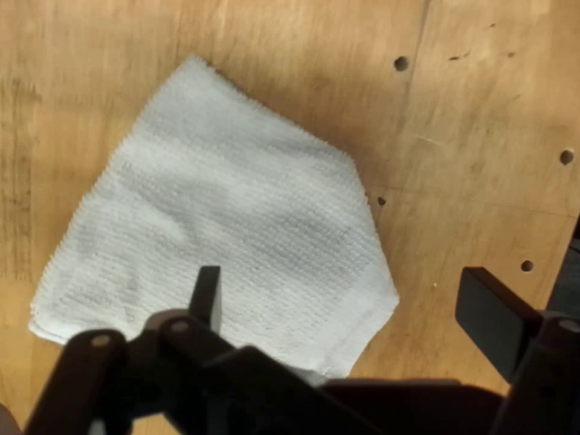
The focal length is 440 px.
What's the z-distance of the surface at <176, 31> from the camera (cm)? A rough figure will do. Around 27 cm.
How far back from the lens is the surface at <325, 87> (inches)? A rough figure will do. About 11 in.
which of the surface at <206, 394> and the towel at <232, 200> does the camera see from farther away That's the towel at <232, 200>.
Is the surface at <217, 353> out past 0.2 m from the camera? No.
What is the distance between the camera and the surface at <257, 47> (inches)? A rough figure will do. The camera is 11 in from the surface at <257, 47>.
